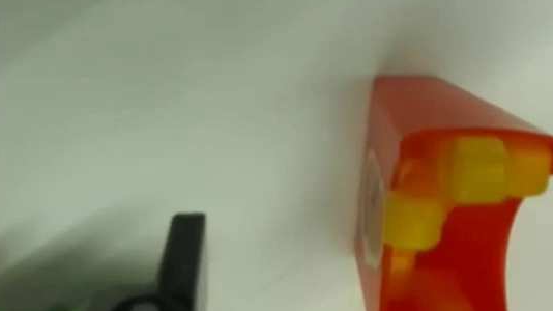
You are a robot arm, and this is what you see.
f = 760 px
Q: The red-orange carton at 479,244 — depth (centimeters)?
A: 20.5
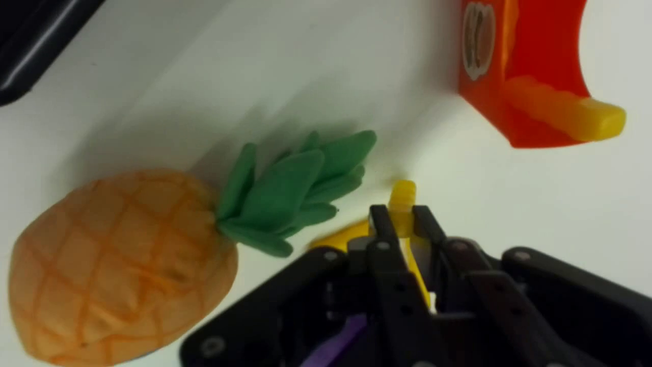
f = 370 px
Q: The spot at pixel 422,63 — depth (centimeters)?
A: 18.9
